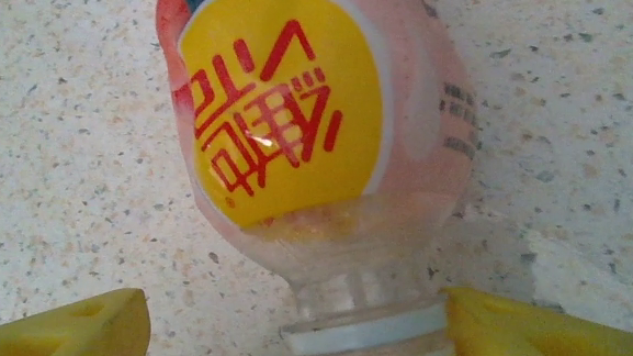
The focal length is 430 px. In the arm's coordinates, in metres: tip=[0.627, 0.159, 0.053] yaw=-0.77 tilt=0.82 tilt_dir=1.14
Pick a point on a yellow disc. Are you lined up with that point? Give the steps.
Yellow disc: at (282, 112)
Spot straight below the gripper: (329, 302)
Gap right in the picture ≈ 0.011 m, ignoring height (the point only appears left of the landing spot because of the viewpoint)
Gap up in the picture ≈ 0.032 m
Picture right, in the arm's axes = (cos(yaw), sin(yaw)) = (cos(-0.77), sin(-0.77)) = (0.718, -0.696)
Picture up, in the arm's axes = (-sin(yaw), cos(yaw)) = (0.696, 0.718)
Move = gap right × picture right + gap up × picture up = 0.011 × (0.718, -0.696) + 0.032 × (0.696, 0.718) = (0.030, 0.015) m
Goal = tip + move = (0.627, 0.159) + (0.030, 0.015) = (0.657, 0.174) m
Length of the move = √(0.030² + 0.015²) = 0.034 m
Lined up (within 0.02 m)? 0.034 ≥ 0.02, so no
